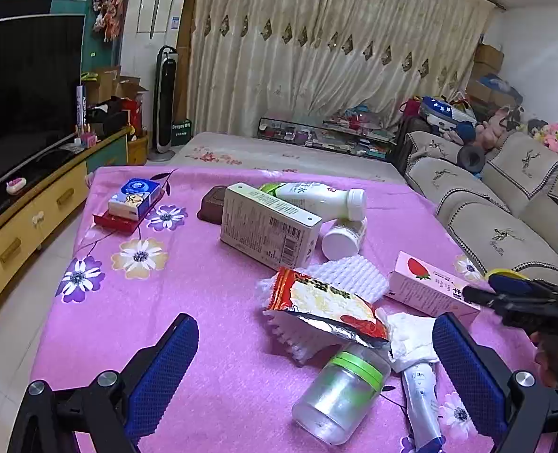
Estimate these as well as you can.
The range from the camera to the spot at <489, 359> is 2.6 in.
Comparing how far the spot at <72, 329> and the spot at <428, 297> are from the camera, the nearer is the spot at <72, 329>.
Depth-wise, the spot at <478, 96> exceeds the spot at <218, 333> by 69.8 in.
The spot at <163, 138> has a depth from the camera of 91.8 in.
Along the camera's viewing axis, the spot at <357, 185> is 21.1 in out.
